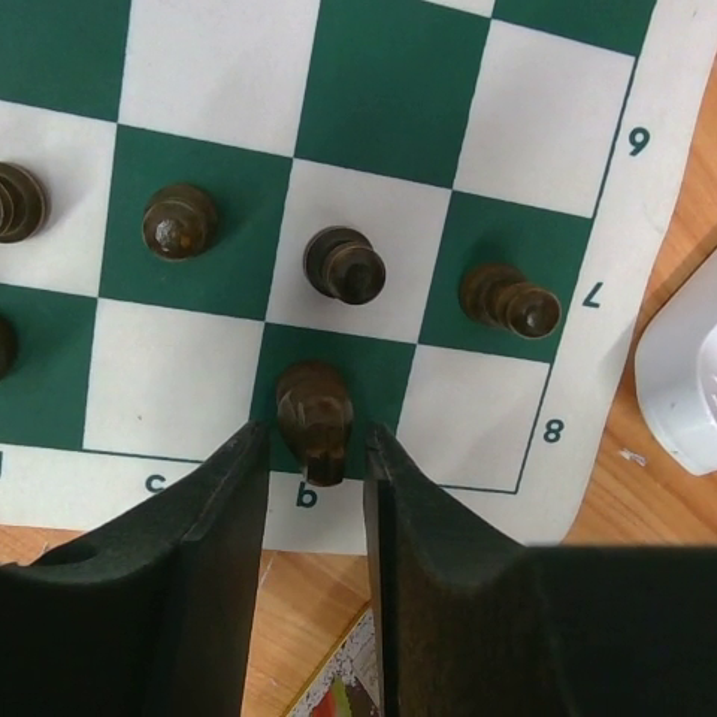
Is the gap between the fingertips and the board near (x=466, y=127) smaller than 100 millimeters? -> yes
